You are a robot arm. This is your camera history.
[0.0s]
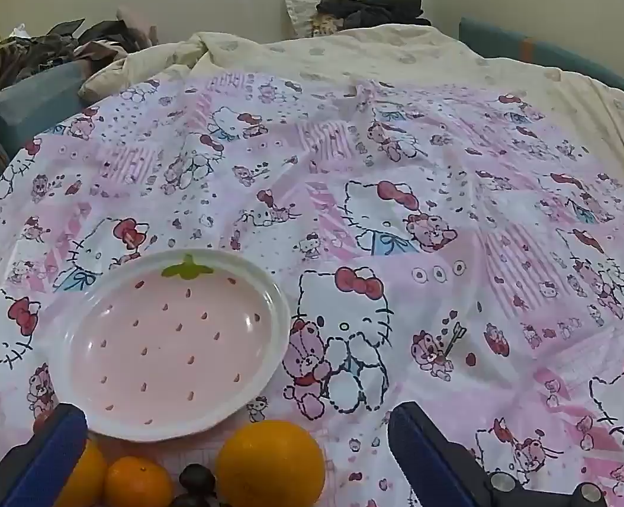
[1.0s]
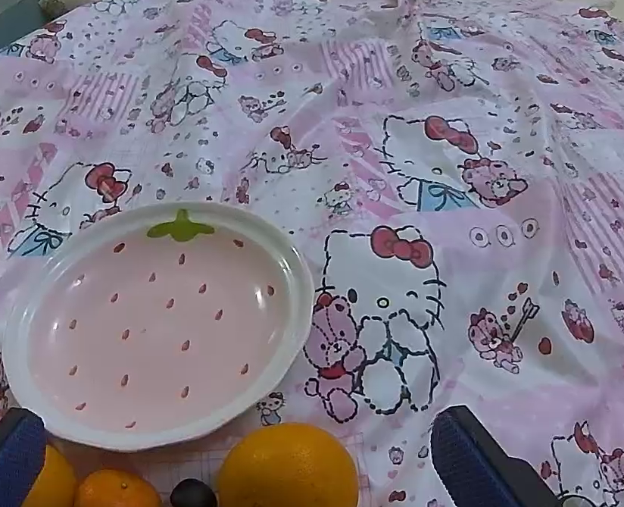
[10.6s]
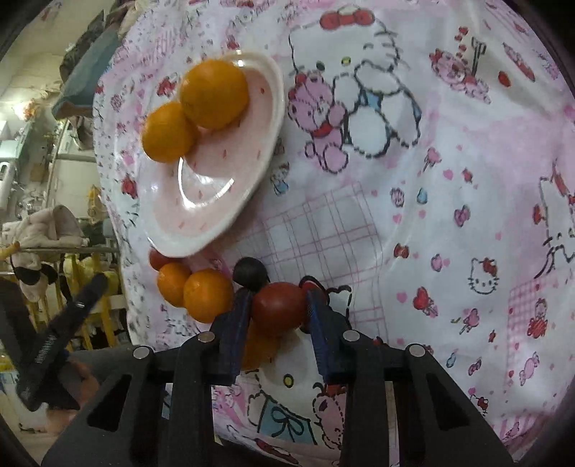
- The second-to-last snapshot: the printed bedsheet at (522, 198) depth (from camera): 336 mm
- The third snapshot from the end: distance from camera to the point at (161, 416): 223 mm
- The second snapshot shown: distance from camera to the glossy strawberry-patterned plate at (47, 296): 288 mm
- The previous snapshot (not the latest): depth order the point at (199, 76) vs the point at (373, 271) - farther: the point at (199, 76)
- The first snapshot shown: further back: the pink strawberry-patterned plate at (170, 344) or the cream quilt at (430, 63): the cream quilt
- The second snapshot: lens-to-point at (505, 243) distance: 317 mm
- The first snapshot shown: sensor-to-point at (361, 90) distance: 607 mm
